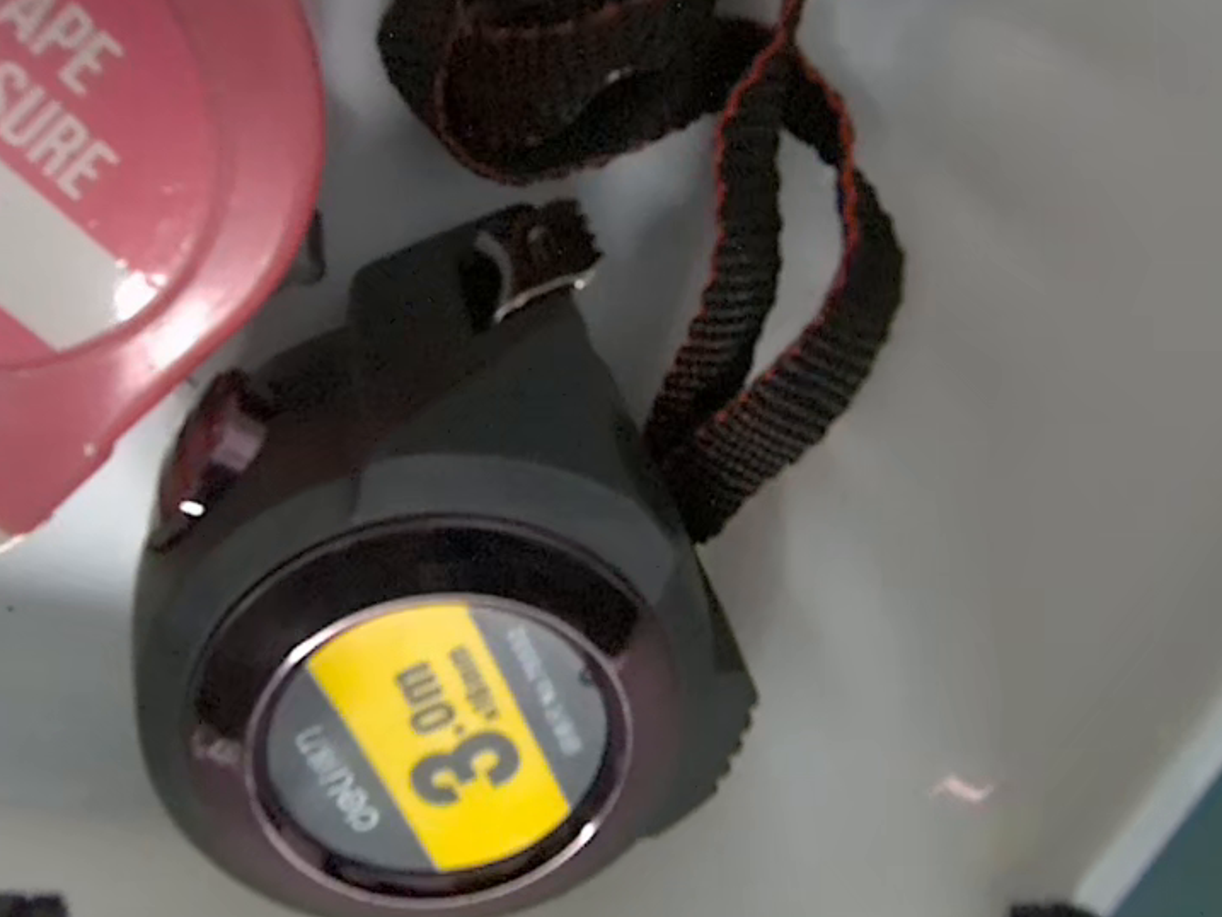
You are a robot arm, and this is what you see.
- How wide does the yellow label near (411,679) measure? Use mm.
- Approximately 15 millimetres.
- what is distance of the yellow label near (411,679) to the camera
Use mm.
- The camera is 105 millimetres from the yellow label near (411,679).
